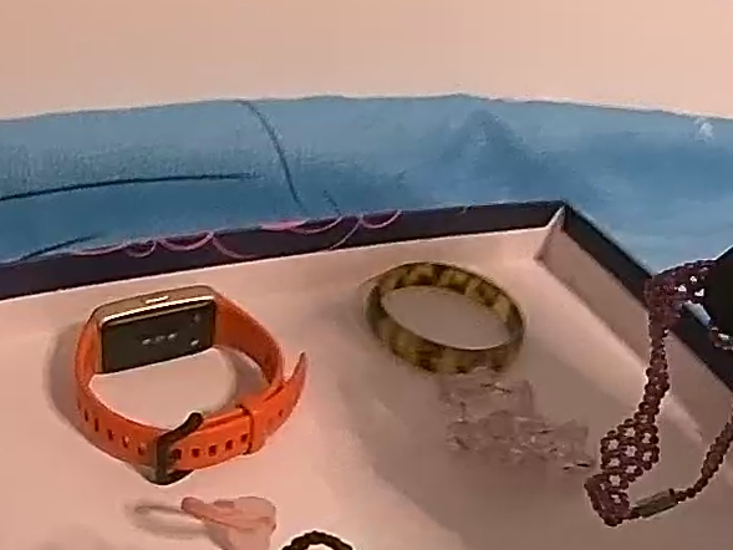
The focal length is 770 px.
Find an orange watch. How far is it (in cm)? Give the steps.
Position in the image: (141, 332)
Edges: (91, 314), (258, 448)
Apparent size = √((258 - 91)² + (448 - 314)²) = 214 px
Real size ≈ 6.8 cm
Depth = focal length × real size / apparent size = 770 × 6.8 / 214 = 24.5 cm
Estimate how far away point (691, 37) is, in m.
0.410
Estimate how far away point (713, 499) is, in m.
0.243
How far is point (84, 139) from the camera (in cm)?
30.3
